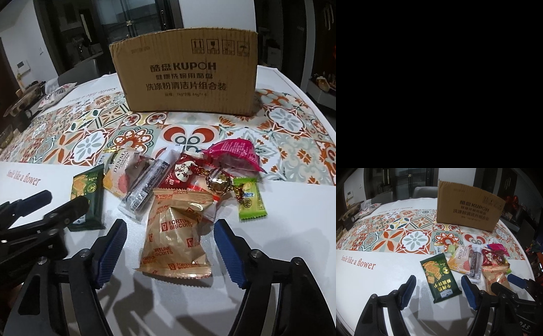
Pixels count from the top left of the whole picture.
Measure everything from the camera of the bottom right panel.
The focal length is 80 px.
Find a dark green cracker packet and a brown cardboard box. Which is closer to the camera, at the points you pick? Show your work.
Dark green cracker packet: at (439, 277), depth ≈ 13.6 cm
Brown cardboard box: at (469, 209), depth ≈ 20.9 cm
Depths: 13.6 < 20.9
Closer: dark green cracker packet
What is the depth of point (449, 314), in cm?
11.1
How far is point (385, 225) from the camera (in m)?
0.26
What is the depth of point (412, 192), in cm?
107.1
